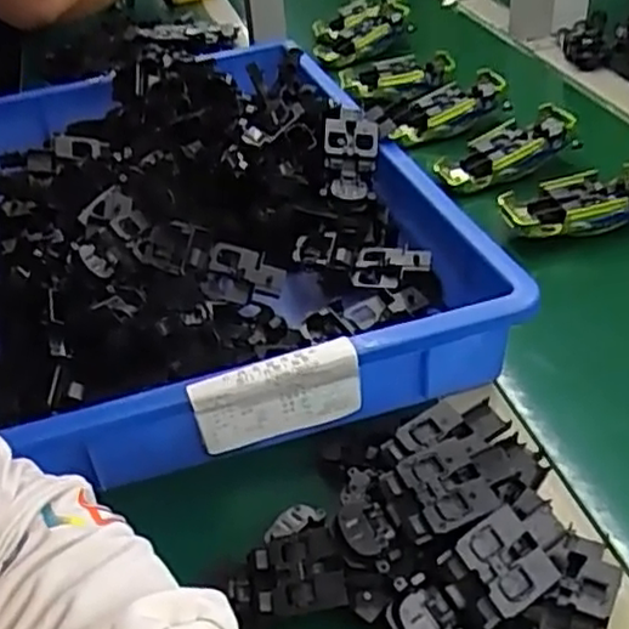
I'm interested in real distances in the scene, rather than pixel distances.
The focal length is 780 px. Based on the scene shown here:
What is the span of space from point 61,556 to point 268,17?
0.795m

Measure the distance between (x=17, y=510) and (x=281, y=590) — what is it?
0.141 meters

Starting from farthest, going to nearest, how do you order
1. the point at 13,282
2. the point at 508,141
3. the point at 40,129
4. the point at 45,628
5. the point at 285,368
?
the point at 40,129, the point at 508,141, the point at 13,282, the point at 285,368, the point at 45,628

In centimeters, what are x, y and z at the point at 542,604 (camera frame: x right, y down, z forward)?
(11.1, 14.2, 38.3)

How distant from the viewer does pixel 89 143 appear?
2.253ft

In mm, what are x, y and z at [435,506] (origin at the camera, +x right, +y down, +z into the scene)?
(61, 98, 399)

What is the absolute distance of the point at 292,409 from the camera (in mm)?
480

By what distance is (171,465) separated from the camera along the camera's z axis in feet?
1.568

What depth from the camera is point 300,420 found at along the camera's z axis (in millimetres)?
489

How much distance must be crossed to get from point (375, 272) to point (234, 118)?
172 millimetres

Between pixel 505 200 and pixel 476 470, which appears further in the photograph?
pixel 505 200

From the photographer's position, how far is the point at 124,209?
605 mm

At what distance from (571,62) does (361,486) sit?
746 mm

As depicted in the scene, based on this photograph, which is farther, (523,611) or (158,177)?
(158,177)

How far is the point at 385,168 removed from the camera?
65.6 centimetres

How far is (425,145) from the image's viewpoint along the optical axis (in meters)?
0.842

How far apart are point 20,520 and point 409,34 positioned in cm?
94.8

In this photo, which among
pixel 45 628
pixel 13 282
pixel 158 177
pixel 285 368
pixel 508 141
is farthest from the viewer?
pixel 508 141

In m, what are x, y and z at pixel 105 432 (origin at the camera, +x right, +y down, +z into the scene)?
(-0.119, 0.067, 0.433)

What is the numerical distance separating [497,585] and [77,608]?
0.205 metres

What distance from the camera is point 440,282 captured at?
0.591 metres

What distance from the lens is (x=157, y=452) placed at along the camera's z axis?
0.464 m

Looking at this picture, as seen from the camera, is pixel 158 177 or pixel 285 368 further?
pixel 158 177
